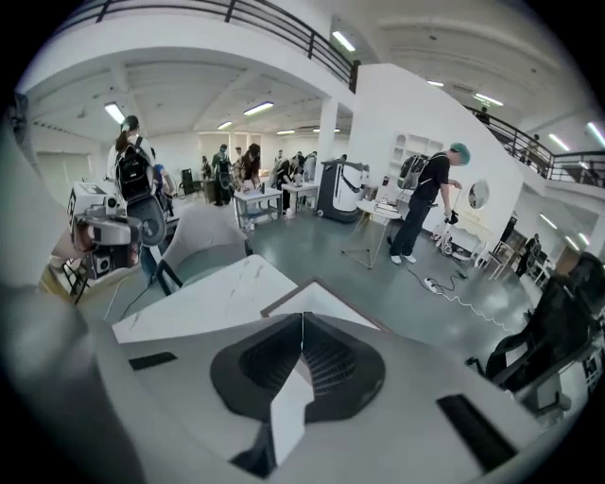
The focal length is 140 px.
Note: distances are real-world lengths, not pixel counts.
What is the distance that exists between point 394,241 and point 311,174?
2.340 meters

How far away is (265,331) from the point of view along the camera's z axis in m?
0.086

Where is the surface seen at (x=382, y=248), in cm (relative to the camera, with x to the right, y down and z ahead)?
(115.8, 9.1, 196.4)

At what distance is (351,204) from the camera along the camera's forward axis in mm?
2368

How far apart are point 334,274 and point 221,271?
1230 mm

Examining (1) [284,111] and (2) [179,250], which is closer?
(2) [179,250]

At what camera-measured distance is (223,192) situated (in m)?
3.380

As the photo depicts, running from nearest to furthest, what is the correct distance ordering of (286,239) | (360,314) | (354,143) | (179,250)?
(360,314)
(179,250)
(286,239)
(354,143)

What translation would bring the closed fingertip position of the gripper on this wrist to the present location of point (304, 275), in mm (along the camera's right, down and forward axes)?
(13, 284, 1305)

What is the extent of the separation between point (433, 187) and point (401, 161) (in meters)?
1.621

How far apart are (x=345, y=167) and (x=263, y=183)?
132.5cm

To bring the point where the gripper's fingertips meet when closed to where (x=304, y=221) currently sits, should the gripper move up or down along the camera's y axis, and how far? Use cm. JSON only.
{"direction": "up", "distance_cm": 41.1}

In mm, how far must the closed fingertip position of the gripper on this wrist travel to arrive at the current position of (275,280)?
289

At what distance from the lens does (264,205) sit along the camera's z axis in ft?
8.340

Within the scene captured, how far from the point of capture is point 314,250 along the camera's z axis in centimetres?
178.6

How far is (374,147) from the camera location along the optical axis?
2541 millimetres

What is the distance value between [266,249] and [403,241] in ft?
5.649

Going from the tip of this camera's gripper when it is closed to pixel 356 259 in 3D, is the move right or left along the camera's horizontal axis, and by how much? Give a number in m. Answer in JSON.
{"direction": "right", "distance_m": 0.657}

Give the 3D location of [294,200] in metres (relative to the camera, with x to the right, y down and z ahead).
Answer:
(-0.197, -0.829, 2.804)

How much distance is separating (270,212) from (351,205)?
4.604ft

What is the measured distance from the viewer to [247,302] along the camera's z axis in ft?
1.022

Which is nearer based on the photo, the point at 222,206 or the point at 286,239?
the point at 286,239

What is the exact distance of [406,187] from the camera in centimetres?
133.6

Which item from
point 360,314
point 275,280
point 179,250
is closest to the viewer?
point 360,314

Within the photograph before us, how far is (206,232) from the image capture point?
0.752 metres

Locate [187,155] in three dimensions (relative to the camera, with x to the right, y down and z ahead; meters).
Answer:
(-3.968, -2.949, 3.607)

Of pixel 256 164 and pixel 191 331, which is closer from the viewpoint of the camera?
pixel 191 331
